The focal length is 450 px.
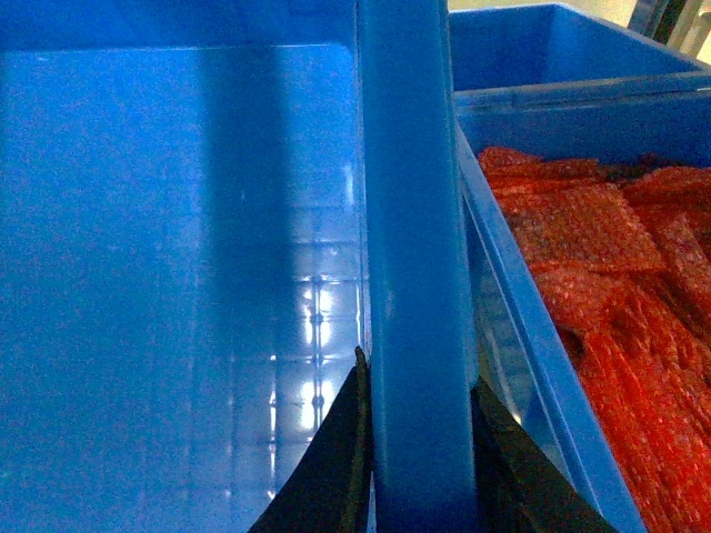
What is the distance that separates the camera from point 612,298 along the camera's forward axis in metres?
0.36

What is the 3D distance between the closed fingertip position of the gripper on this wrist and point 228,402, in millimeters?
148

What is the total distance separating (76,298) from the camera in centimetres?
23.7

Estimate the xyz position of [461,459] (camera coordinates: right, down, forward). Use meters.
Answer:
(0.016, 0.030, 0.071)

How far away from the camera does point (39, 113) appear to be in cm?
28.0

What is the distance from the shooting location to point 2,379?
22.5cm

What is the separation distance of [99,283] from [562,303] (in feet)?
1.06

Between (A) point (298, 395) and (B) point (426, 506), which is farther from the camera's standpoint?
(A) point (298, 395)

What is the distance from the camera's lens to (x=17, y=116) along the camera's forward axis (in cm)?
27.5

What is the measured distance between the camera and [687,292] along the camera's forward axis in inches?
14.31

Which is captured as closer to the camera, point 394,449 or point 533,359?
point 394,449

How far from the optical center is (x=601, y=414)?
279 millimetres

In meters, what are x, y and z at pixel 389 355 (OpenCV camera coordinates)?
(0.004, 0.014, 0.075)

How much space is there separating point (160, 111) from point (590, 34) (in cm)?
85.1

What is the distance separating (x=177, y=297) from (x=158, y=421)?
0.209 ft

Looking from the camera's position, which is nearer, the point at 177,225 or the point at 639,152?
the point at 177,225

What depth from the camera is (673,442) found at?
257 millimetres

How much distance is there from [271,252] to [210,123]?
0.289 ft

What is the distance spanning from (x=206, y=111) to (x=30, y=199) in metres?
0.12

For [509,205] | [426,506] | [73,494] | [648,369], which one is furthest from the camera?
[509,205]

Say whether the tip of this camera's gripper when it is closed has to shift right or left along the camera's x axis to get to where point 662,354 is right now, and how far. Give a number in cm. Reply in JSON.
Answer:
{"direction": "right", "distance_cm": 20.7}

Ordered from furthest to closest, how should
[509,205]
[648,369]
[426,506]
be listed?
1. [509,205]
2. [648,369]
3. [426,506]

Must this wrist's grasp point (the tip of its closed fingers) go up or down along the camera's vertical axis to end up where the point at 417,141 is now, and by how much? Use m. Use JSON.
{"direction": "up", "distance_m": 0.047}

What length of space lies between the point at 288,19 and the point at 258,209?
13.3cm

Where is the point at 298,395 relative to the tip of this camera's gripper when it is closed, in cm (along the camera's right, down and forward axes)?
(-4.1, 3.8, 12.1)

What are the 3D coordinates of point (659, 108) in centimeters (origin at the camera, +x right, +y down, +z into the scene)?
(34.2, -19.3, 51.0)

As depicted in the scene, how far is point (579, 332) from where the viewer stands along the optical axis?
338 millimetres
